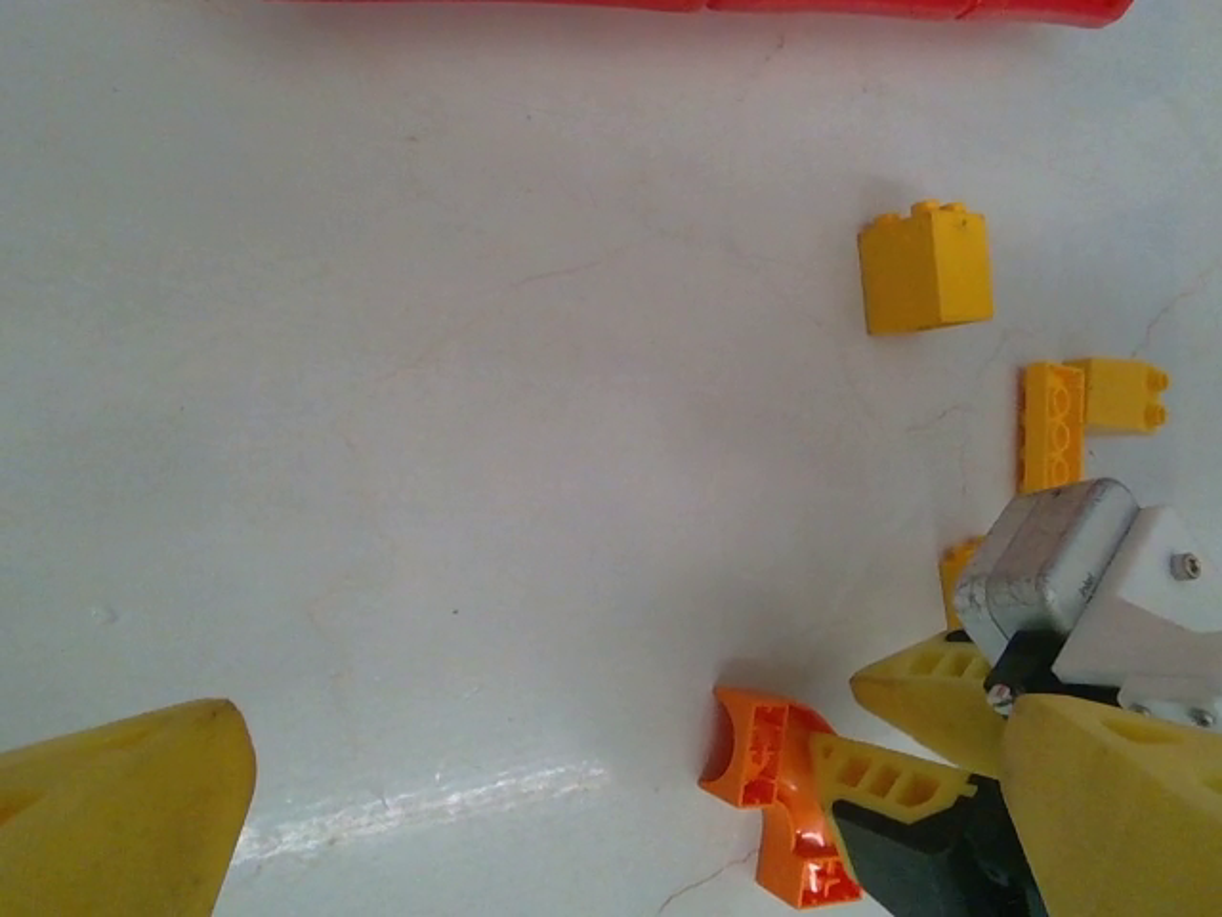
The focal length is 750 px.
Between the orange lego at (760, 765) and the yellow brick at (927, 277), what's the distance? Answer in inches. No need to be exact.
7 inches or so.
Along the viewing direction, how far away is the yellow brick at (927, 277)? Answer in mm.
260 millimeters, roughly.
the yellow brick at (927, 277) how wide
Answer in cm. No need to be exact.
I'd put it at 4 centimeters.
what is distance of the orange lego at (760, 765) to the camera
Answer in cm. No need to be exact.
Around 23 centimeters.
